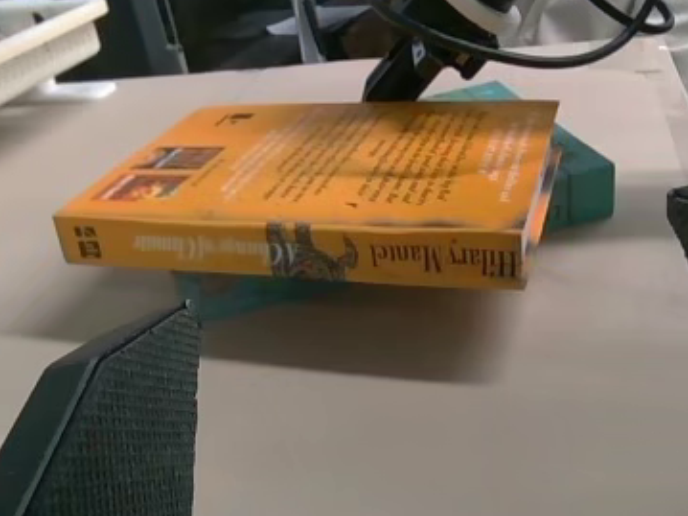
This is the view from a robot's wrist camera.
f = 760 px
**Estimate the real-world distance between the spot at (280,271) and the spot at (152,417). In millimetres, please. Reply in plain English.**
A straight line from the spot at (280,271) to the spot at (152,417) would be 239 mm long.

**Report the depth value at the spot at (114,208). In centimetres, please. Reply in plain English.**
Looking through the camera, the spot at (114,208) is about 35.9 cm away.

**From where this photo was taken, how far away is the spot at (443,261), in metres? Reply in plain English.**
Measured from the camera, the spot at (443,261) is 0.304 m away.

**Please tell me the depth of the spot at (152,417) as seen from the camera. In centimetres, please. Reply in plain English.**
The depth of the spot at (152,417) is 8.9 cm.

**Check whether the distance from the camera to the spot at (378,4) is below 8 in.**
No

